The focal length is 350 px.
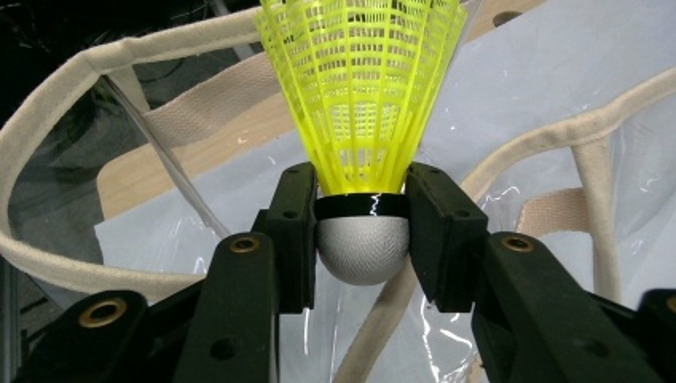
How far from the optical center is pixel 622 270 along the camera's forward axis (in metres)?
0.270

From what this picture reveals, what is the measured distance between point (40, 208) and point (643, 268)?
1.539m

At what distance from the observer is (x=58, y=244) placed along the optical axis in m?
1.101

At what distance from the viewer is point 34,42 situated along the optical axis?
121.4 cm

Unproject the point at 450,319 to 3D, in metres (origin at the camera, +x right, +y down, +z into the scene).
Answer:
(0.086, 0.098, 0.264)

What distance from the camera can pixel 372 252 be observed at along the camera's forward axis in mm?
87

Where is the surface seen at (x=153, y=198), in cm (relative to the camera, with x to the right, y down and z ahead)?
(-18.7, 0.7, 34.9)

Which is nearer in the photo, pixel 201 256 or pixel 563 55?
pixel 201 256

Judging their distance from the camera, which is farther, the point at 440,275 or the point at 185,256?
the point at 185,256

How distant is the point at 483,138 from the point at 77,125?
5.011 feet

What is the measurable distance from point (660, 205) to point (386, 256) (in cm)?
33.3

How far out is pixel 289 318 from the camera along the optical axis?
0.277 m

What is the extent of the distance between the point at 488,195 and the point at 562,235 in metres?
0.066

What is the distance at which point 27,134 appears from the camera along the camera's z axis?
0.117 metres

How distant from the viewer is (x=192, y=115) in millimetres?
169

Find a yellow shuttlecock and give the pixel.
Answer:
[362, 112]

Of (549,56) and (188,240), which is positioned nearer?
(188,240)

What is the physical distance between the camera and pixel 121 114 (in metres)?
1.337
